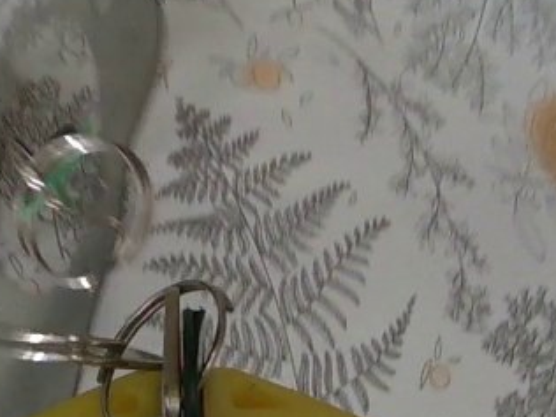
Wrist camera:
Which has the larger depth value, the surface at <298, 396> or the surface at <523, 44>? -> The surface at <523, 44>
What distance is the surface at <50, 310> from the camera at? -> 8.7 in
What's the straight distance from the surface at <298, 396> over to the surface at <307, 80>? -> 8.0 in
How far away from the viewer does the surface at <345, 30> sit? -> 11.2 in
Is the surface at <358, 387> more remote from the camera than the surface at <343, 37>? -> No
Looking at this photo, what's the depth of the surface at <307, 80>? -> 10.7 in
